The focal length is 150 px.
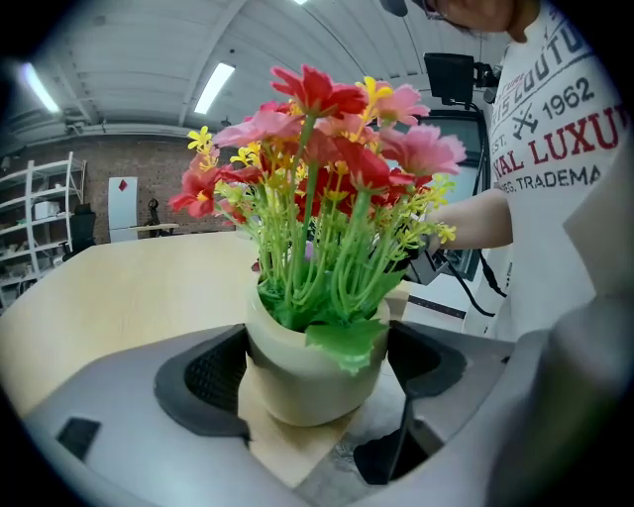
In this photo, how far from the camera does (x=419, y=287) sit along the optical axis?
1.629 metres

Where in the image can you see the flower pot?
[297, 381]
